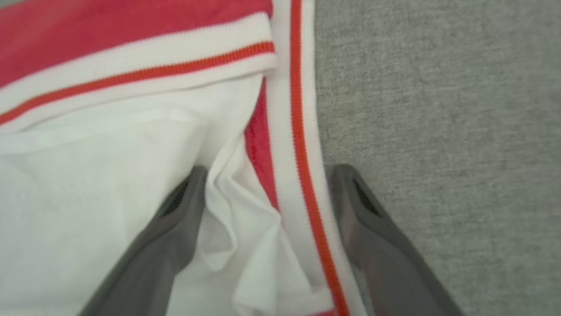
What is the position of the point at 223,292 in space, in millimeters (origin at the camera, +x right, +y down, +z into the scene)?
(-17, 40, 96)

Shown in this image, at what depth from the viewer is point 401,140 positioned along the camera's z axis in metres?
0.097

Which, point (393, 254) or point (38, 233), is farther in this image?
point (38, 233)

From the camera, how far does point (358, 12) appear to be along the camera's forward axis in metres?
0.102

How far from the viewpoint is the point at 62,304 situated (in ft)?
0.327

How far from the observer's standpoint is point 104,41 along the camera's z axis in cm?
10.4

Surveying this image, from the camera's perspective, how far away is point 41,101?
0.346 feet

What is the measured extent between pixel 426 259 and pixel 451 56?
0.060 metres

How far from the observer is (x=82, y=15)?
10.4 centimetres

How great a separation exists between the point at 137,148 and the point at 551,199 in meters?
0.123

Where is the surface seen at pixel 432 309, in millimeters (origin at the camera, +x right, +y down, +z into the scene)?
(29, 29, 64)

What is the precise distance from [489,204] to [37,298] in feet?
0.474

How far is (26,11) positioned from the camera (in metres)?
0.111

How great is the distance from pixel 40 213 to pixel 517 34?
163 millimetres

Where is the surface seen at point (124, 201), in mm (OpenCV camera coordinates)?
(-50, 14, 100)

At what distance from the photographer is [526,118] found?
95mm

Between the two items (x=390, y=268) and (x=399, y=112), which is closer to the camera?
(x=390, y=268)

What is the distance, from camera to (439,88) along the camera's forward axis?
0.098m

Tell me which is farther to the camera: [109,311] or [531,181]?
[531,181]

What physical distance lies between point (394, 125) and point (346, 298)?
53 millimetres

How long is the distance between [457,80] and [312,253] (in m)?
0.067
